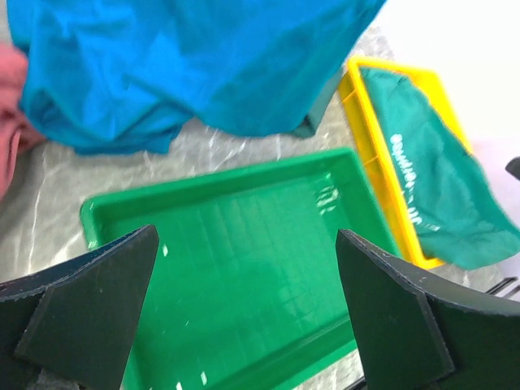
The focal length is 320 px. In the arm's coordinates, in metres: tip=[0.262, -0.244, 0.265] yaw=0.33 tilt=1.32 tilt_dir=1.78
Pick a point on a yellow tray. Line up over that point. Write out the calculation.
Yellow tray: at (370, 130)
Going straight down, the gripper lands at: (158, 291)
Offset right in the image: about 0.288 m
Offset up in the image: about 0.265 m
Image right, in the arm's axes = (cos(yaw), sin(yaw)) = (cos(0.33), sin(0.33)) = (0.946, 0.324)
Image up, in the arm's axes = (-sin(yaw), cos(yaw)) = (-0.324, 0.946)
Move = offset right * image right + offset up * image up = 0.288 * (0.946, 0.324) + 0.265 * (-0.324, 0.946) = (0.187, 0.344) m
New position = tip + move = (0.262, -0.244) + (0.187, 0.344) = (0.449, 0.100) m
Distance to move = sqrt(0.187^2 + 0.344^2) = 0.392 m
Lined up already (within 0.02 m)? 0.392 >= 0.02, so no
